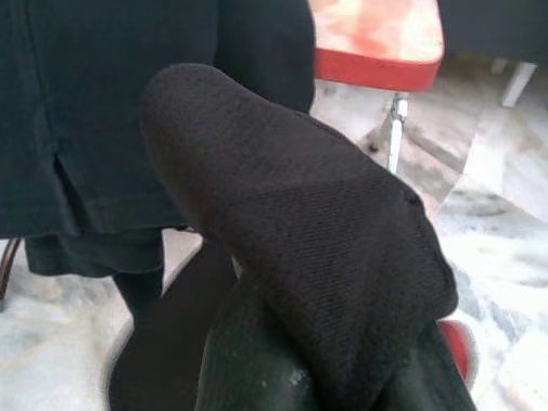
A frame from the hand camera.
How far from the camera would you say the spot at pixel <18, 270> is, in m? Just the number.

0.903

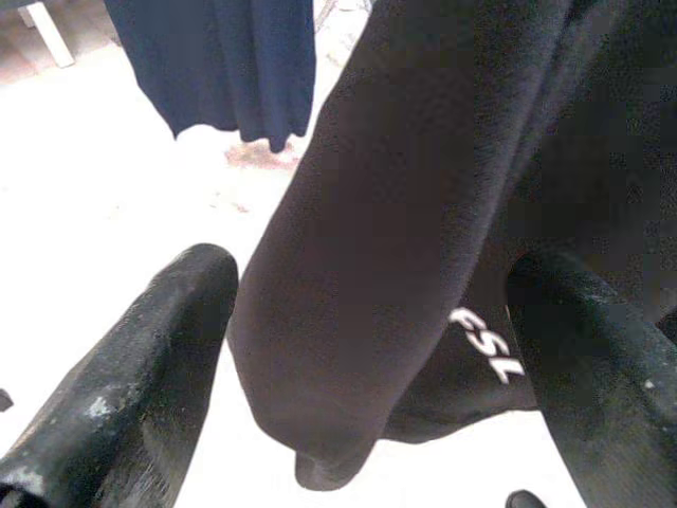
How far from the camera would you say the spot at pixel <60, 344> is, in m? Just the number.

0.774

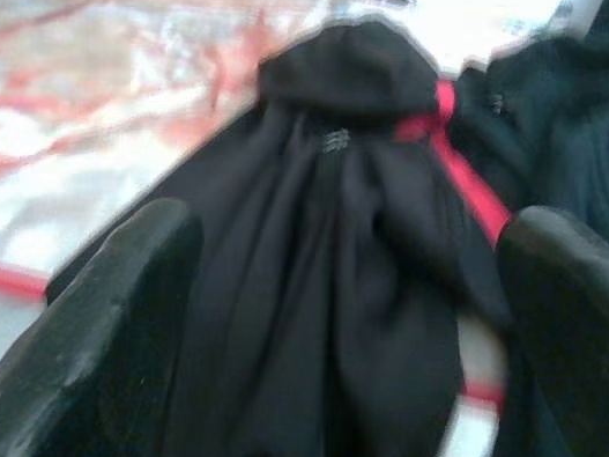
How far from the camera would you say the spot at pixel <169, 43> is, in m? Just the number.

0.412

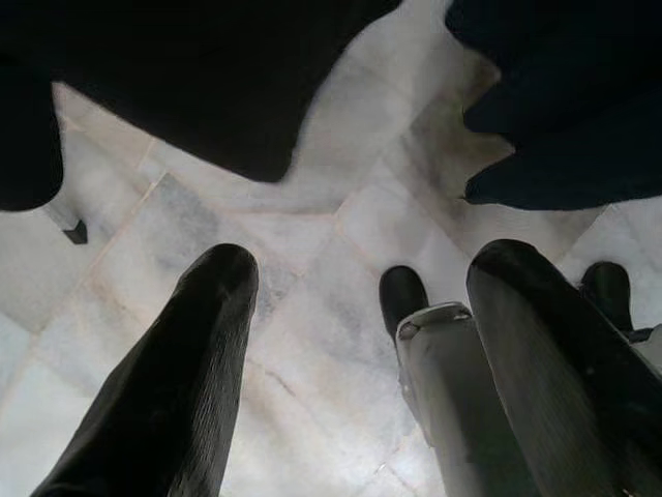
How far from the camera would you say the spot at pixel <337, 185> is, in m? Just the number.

0.610

